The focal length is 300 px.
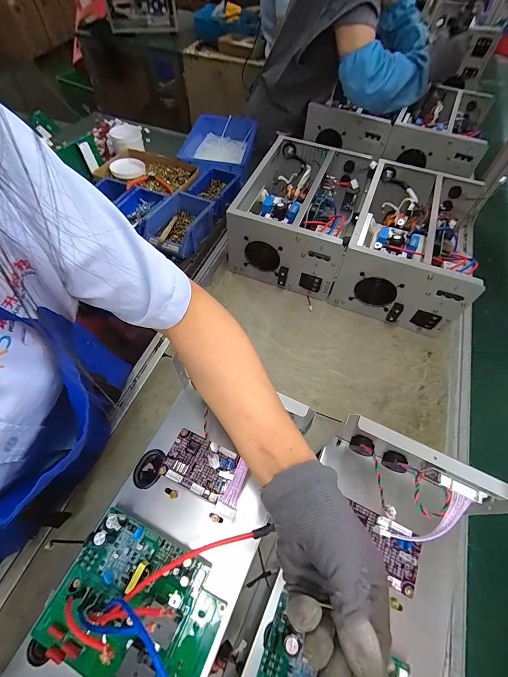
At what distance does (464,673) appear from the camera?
0.43 metres

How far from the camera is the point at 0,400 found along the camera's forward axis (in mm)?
204

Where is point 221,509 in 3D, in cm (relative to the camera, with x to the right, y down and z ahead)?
(-3.1, 16.5, 29.0)

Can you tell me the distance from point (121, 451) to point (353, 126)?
1060 millimetres

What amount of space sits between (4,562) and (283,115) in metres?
1.31

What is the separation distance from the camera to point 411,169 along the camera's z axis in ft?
2.48

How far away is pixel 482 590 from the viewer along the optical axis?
47.9cm

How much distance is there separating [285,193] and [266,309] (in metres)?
0.33

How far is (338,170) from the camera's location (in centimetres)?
85.0

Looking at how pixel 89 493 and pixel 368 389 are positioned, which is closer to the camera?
pixel 89 493

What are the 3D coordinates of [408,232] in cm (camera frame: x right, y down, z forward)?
(34.0, -23.2, 66.4)

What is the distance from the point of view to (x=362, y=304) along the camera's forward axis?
71.1 centimetres

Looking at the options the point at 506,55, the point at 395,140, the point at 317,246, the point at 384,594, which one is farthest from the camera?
the point at 506,55

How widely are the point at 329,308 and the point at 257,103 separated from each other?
2.874 ft

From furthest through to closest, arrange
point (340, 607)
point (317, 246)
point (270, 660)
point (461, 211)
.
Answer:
point (461, 211) > point (317, 246) > point (270, 660) > point (340, 607)

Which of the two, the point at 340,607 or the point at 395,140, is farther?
the point at 395,140

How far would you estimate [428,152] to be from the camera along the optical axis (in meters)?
0.90

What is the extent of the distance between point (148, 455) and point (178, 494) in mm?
64

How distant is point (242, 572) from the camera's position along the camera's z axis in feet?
1.13

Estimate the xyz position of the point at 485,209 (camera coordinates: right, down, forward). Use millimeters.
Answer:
(690, -386, 903)

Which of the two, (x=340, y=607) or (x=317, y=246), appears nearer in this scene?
(x=340, y=607)

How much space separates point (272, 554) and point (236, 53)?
206.2 centimetres

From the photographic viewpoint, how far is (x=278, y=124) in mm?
1045
